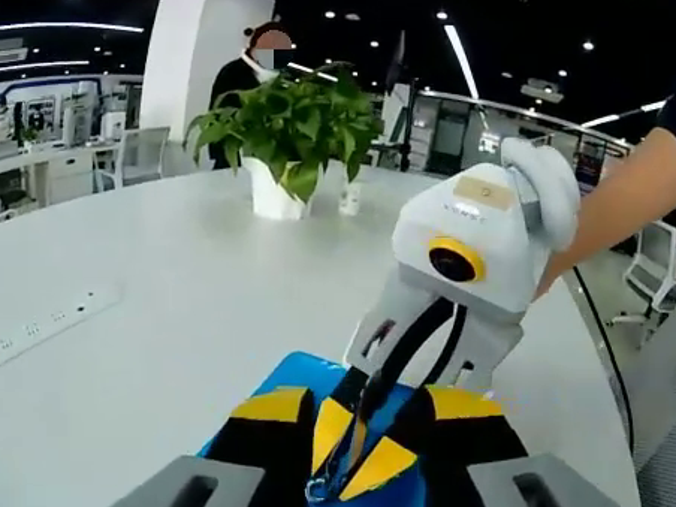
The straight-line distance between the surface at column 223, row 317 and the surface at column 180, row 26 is 135.4 in.
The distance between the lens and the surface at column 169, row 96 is 101.4 in.
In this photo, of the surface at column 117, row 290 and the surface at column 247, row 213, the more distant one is the surface at column 247, row 213.
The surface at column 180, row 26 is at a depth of 90.6 in.
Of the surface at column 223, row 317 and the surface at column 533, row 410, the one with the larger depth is the surface at column 223, row 317.
